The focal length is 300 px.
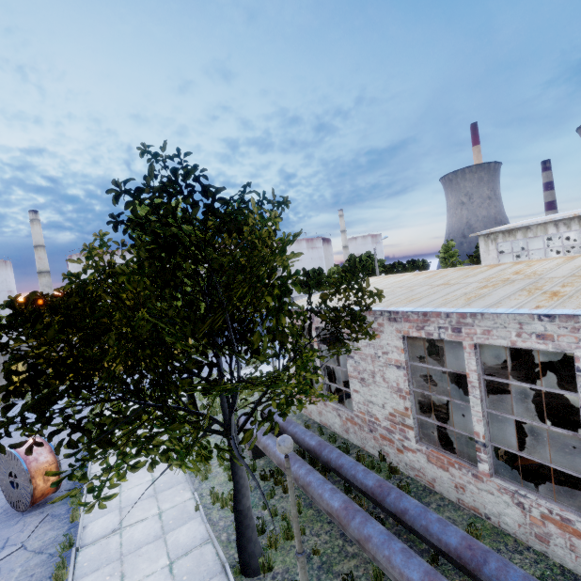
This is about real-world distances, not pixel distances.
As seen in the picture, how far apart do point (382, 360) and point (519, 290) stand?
13.1 feet

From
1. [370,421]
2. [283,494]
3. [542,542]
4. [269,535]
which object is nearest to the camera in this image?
[542,542]

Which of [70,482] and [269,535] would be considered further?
[70,482]

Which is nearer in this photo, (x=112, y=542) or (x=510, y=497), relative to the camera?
(x=510, y=497)

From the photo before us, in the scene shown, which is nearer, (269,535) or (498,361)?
(269,535)

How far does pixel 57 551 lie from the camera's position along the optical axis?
25.6ft

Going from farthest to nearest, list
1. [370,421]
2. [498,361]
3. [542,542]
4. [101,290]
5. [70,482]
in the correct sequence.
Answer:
[498,361] → [70,482] → [370,421] → [542,542] → [101,290]

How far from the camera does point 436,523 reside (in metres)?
5.71

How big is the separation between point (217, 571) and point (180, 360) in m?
5.55

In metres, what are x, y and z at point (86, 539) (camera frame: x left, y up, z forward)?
(5.57, -6.81, 8.23)

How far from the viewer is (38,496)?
31.6 ft

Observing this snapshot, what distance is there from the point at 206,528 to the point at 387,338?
281 inches

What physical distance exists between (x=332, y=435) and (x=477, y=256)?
63498mm

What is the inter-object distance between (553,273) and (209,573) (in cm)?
1122

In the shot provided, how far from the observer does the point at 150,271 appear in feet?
10.3

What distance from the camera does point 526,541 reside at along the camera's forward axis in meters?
6.37

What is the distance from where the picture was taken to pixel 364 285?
14720mm

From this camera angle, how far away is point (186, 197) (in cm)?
325

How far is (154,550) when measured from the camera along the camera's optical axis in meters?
7.56

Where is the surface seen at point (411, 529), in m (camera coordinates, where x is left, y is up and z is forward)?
(-2.41, -4.78, 6.00)

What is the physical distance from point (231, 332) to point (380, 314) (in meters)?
5.96

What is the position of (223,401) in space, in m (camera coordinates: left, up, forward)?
(1.43, -2.37, 6.38)

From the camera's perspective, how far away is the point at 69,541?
7.96 metres
